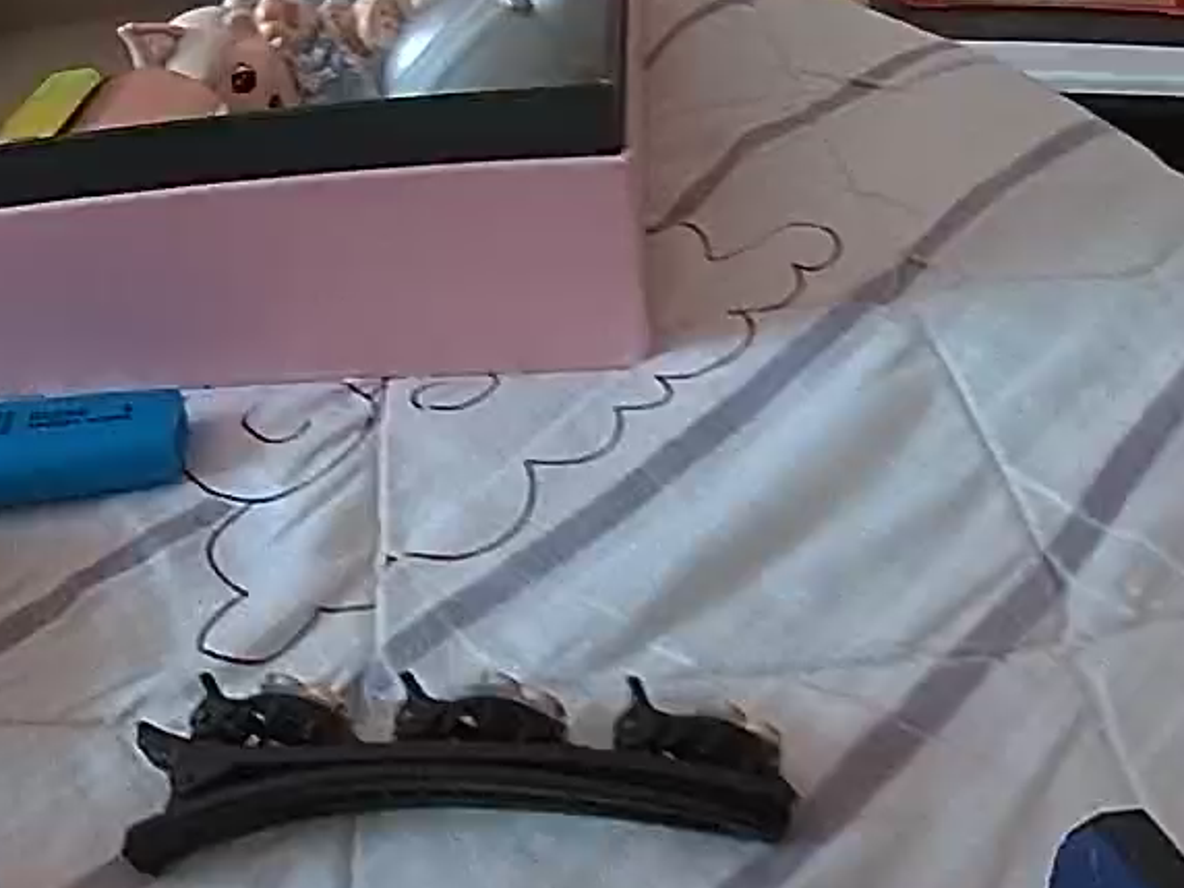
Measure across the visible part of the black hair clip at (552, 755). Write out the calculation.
Real size ≈ 8.3 cm
Endpoints: (168, 776), (776, 744)
Size in pixels = √((776 − 168)² + (776 − 744)²) = 609 px
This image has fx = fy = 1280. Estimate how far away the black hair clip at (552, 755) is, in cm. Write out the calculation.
Depth = focal length × real size / size in pixels = 1280 × 8.3 / 609 = 17.4 cm
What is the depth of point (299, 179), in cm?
22.7
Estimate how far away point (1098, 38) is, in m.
1.083
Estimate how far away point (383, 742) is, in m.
0.172
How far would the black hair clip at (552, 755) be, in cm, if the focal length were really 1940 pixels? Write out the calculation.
Depth = focal length × real size / size in pixels = 1940 × 8.3 / 609 = 26.4 cm
